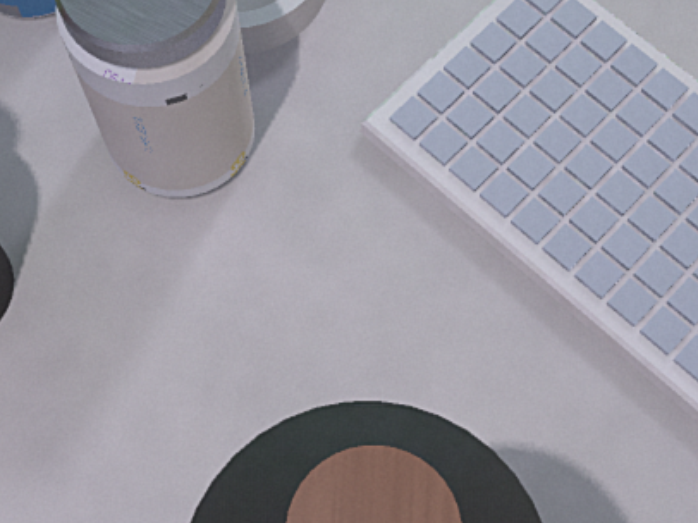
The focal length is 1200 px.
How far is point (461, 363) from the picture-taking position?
0.54 meters

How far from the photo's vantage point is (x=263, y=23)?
57.3cm

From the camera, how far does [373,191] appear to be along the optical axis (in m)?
0.57

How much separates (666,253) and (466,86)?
122 millimetres

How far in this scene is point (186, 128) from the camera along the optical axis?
0.50 meters

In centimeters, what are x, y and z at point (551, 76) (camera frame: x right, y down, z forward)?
(9.7, -8.8, 57.1)

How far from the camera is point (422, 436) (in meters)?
0.27

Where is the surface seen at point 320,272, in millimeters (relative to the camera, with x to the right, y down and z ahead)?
(-13, 5, 552)

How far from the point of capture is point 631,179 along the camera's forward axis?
0.56 meters

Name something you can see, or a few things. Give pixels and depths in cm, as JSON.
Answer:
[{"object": "jar", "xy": [157, 49], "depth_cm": 44.8}]

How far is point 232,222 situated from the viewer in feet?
1.84

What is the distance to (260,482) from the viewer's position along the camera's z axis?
0.843ft
